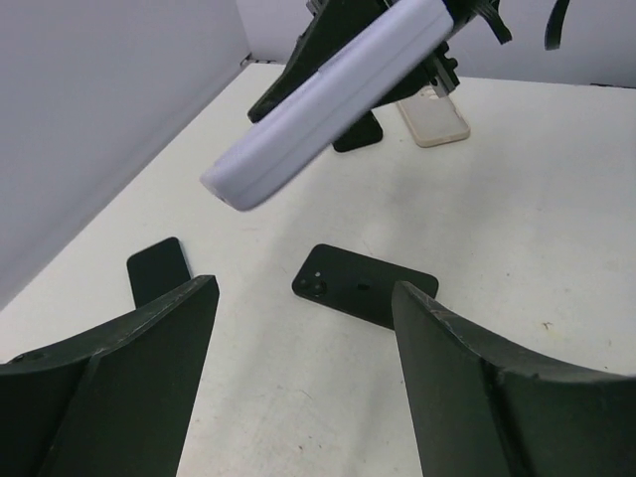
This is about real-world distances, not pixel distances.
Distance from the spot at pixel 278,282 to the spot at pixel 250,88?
457 millimetres
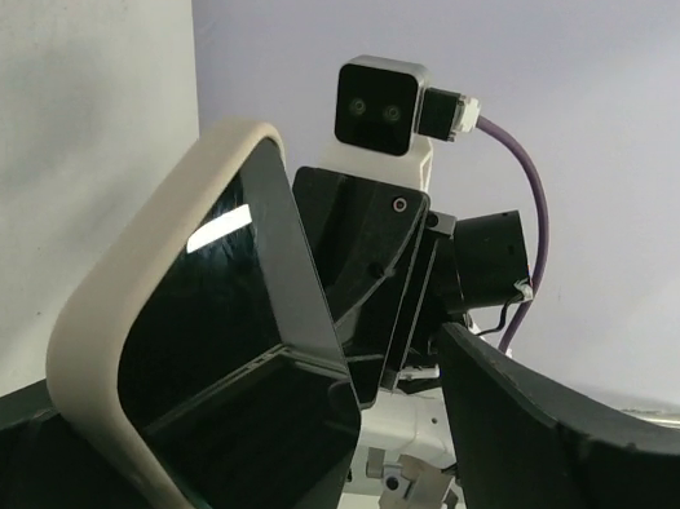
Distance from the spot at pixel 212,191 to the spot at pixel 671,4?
744 millimetres
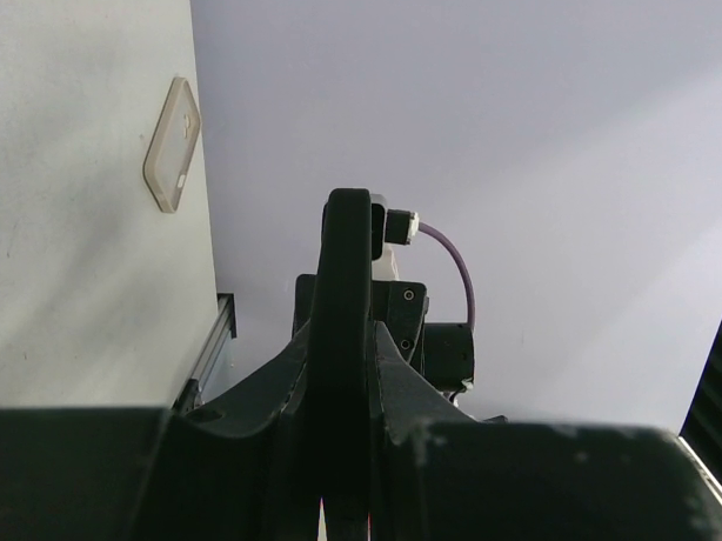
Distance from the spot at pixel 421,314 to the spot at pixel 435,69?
484 millimetres
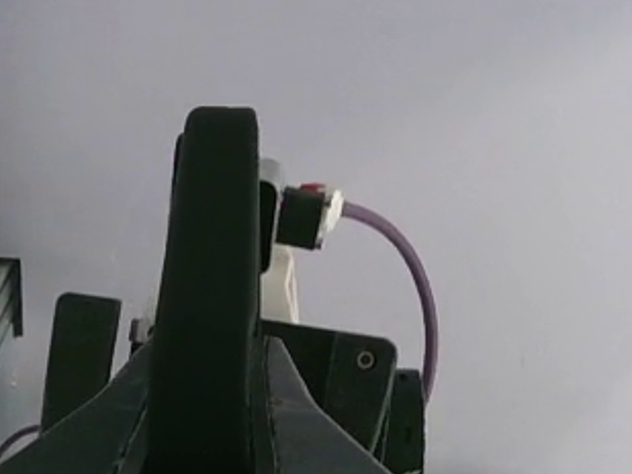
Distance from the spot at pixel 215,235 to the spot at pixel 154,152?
651 millimetres
